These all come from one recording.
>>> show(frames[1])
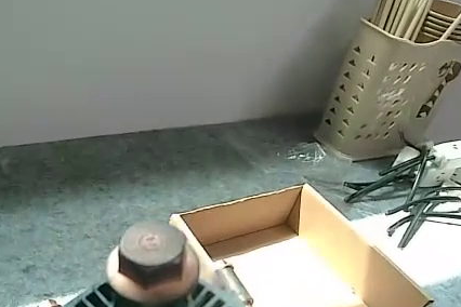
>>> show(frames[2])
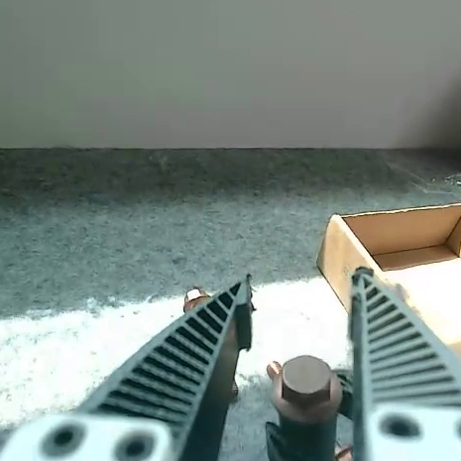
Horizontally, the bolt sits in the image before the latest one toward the left.
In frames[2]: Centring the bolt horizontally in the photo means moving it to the left.
